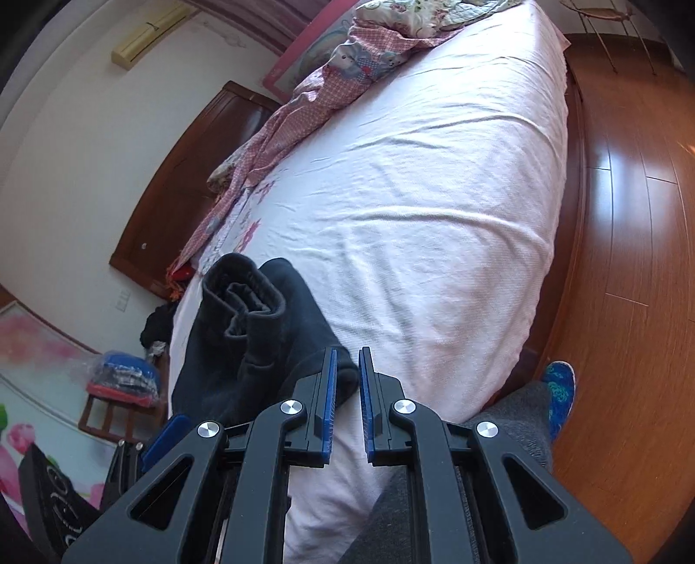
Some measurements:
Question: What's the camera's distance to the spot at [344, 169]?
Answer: 40.5 cm

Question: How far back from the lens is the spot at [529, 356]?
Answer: 49.3 cm

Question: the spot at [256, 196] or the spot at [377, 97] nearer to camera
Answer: the spot at [377, 97]

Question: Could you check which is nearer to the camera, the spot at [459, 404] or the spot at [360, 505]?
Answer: the spot at [360, 505]

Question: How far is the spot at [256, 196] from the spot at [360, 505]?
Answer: 99.1 cm

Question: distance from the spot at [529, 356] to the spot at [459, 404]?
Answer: 44.3 cm

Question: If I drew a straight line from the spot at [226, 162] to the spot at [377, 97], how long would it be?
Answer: 130.2 cm

